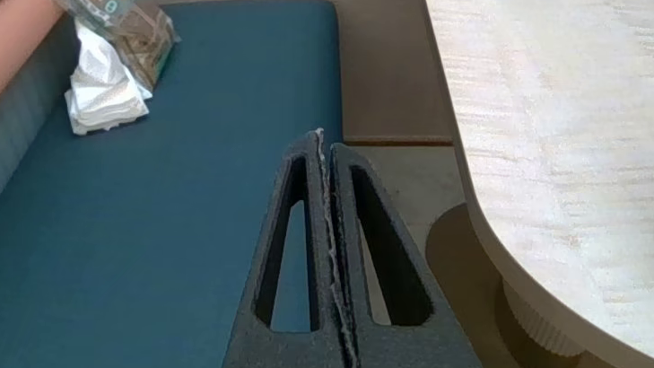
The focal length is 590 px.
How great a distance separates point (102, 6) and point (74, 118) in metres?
0.223

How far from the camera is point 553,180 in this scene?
16.85 inches

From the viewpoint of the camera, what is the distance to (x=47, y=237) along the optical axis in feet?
2.798

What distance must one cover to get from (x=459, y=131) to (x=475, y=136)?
12mm

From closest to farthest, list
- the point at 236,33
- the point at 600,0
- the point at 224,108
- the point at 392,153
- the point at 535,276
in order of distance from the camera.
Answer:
the point at 535,276 → the point at 600,0 → the point at 224,108 → the point at 236,33 → the point at 392,153

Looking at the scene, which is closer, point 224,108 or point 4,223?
point 4,223

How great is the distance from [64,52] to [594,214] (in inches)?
42.11

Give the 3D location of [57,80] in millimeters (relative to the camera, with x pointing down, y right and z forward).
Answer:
(-209, -541, 1125)

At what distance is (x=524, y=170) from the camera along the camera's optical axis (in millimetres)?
438

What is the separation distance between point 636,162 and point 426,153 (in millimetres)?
1358

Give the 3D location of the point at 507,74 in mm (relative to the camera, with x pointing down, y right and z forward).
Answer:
(-99, 161, 544)

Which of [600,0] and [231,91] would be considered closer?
[600,0]

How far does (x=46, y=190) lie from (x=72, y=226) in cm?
11.4

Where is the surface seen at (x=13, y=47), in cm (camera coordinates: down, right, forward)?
(-21.5, -49.3, 86.9)

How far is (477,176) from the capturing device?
431mm

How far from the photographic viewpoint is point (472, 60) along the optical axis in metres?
0.562

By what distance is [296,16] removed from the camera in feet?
4.693

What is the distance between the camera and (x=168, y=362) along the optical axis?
2.282 ft

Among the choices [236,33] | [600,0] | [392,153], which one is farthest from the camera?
[392,153]

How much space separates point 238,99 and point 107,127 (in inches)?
10.14

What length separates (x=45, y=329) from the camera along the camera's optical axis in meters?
0.730

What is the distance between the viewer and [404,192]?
166.2 centimetres

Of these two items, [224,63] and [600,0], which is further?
[224,63]
